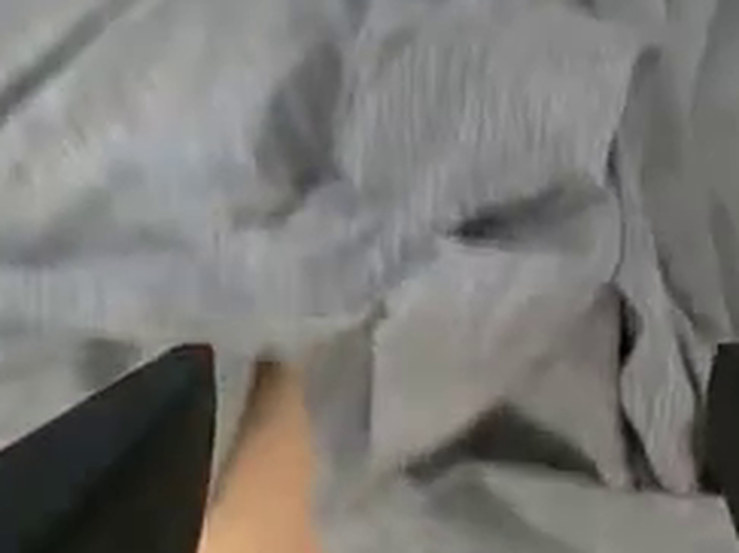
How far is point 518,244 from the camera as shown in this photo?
9.03 inches

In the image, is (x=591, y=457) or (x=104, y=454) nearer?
(x=104, y=454)

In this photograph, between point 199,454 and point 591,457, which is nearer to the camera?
point 199,454

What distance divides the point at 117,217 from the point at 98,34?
0.059 meters

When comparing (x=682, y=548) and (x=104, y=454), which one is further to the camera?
(x=682, y=548)

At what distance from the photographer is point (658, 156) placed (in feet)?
0.748

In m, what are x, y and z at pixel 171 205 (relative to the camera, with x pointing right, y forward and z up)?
(-0.052, 0.260, 0.019)

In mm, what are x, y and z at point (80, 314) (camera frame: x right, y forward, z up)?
(-75, 261, -10)

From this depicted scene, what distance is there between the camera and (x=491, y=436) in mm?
226

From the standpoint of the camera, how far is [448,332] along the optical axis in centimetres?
22.6

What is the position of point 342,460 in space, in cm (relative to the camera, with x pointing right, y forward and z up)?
(-0.6, 23.5, -4.3)

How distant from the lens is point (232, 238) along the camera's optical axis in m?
0.253

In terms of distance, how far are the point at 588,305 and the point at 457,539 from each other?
0.060 metres

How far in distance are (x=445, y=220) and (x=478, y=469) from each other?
58 mm

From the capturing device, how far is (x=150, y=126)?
0.269 m

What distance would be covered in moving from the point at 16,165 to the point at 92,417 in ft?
0.697

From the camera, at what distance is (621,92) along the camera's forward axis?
227 millimetres

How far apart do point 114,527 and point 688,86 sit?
7.61 inches

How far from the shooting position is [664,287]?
22.0 centimetres

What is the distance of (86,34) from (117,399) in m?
0.222

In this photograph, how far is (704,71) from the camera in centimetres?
22.9
